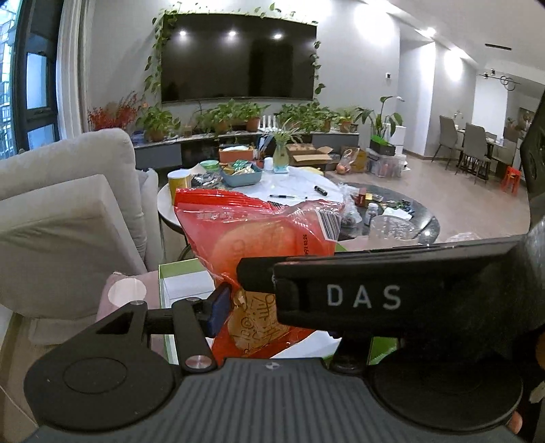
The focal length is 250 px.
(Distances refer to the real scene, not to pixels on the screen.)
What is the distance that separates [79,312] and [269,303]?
77.2cm

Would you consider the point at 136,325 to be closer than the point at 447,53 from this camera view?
Yes

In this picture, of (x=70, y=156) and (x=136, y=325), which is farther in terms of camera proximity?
(x=70, y=156)

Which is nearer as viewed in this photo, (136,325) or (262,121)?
(136,325)

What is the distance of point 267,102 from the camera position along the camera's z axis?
7.656 feet

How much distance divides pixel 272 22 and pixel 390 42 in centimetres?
174.5

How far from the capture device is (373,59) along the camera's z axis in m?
2.525

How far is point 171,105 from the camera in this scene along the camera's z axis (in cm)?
202.3

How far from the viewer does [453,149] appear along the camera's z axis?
3.337 metres

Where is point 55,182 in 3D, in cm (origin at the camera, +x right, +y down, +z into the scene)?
(-40.3, -8.8, 34.0)

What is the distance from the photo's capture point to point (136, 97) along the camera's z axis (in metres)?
1.828

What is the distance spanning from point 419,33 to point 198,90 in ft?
11.221

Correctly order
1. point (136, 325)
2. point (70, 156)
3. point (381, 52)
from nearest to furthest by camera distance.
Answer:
point (136, 325) → point (70, 156) → point (381, 52)

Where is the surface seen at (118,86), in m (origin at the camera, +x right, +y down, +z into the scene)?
(-1.378, -1.284, 1.713)

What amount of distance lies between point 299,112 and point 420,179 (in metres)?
1.735

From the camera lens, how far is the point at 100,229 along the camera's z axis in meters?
0.371

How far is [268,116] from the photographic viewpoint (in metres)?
2.374

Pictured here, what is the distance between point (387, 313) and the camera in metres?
0.062

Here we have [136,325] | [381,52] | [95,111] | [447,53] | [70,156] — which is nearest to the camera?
[136,325]

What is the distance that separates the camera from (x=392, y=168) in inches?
101.21

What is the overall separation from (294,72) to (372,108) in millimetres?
1167

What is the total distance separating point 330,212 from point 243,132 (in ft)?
7.586

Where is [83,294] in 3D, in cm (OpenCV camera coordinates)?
(-48.8, 16.6, 51.1)
